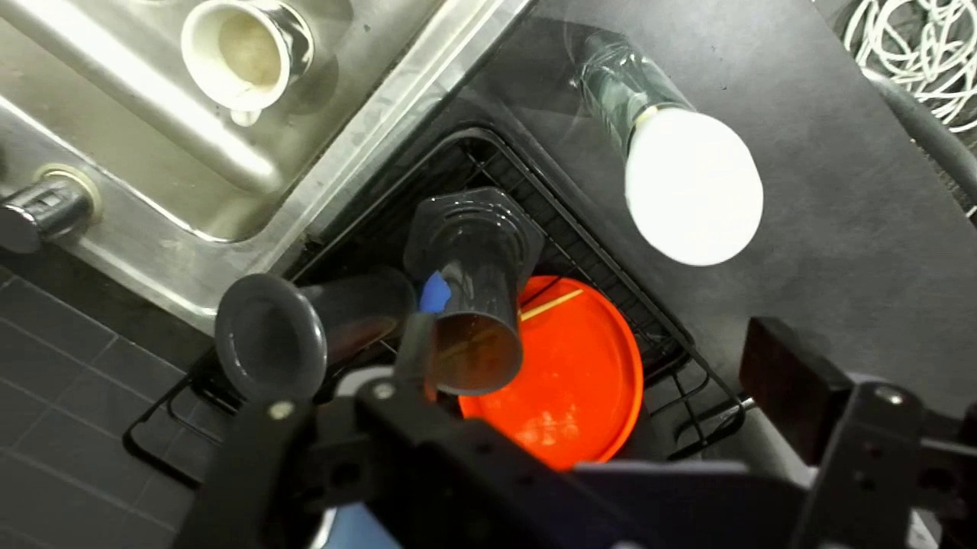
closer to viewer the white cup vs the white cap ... The white cap
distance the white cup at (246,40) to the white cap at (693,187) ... 43.0 cm
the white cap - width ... 5.5 cm
